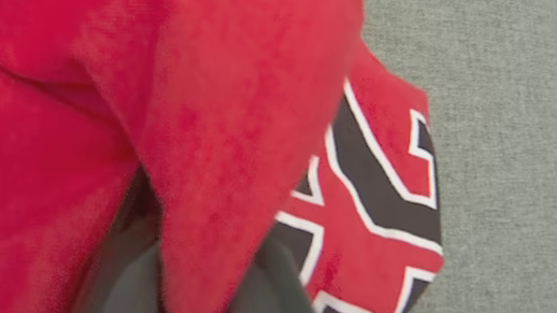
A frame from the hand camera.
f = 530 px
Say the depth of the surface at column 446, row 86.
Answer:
20.0 cm
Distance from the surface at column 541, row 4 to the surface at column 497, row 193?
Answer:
8.7 cm
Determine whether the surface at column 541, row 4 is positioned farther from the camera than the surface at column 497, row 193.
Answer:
yes
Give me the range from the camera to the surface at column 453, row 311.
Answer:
17.6 cm
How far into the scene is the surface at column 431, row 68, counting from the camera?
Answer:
20.0 cm
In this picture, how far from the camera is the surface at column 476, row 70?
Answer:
20.8 cm
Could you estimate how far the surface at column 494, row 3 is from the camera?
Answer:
22.2 cm
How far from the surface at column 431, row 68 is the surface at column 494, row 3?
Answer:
4.7 cm
